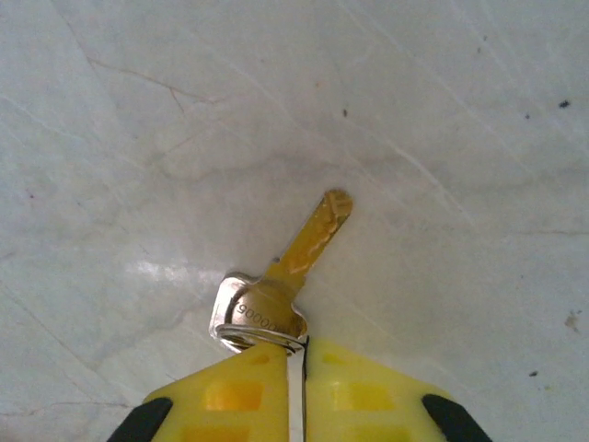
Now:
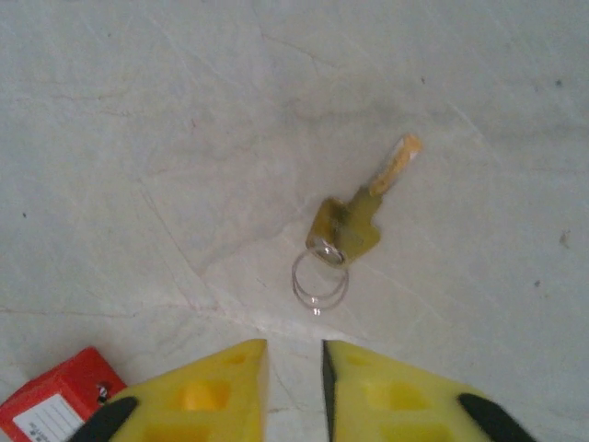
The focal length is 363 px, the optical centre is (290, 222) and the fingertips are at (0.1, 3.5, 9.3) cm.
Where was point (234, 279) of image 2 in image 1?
[138, 374]
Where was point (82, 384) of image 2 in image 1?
out of view
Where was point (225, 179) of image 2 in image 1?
[93, 262]
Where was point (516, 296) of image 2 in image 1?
[505, 388]
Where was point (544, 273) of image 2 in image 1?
[543, 362]
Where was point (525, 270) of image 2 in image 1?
[516, 358]
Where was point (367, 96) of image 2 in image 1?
[264, 142]
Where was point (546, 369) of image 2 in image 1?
out of view
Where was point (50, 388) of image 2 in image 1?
out of view
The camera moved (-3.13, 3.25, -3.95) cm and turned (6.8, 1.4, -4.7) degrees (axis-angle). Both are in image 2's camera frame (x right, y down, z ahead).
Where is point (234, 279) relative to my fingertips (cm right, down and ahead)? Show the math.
Same point in image 1: (138, 374)
Lens distortion: small
Without the rotation = (138, 374) rotated by (-6.8, -1.4, 4.7) degrees = (104, 415)
Parallax in y = 415 - 279 = 136 px
Pixels from centre = 415 - 222 = 193 px
Depth = (focal length * move down - pixels from centre * move ahead) / parallax = (363 * 3.25 - 193 * (-3.95)) / 136 = (1179.75 - (-762.35)) / 136 = 1942.1 / 136 = 14.3 cm
Right of the camera = (x - centre x) * depth / focal length = (234 - 290) * 14.3 / 363 = -2.2 cm
Down from the camera = (y - centre y) * depth / focal length = (279 - 222) * 14.3 / 363 = 2.2 cm
From the fingertips = (right, down, depth) - fingertips = (-2.2, 2.2, 14.3) - (0.1, 3.5, 9.3) = (-2.3, -1.3, 5.0) cm
Is that point where the fingertips would close? no
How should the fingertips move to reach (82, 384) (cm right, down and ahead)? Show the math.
Same point in image 1: out of view, so can't triangulate
Estimated depth ~ 14.6 cm
Right of the camera ~ -8.5 cm
Down from the camera ~ 6.6 cm
From the fingertips = (right, down, depth) - fingertips = (-8.5, 6.6, 14.6) - (0.1, 3.5, 9.3) = (-8.6, 3.1, 5.3) cm
Is that point where the fingertips would close? no
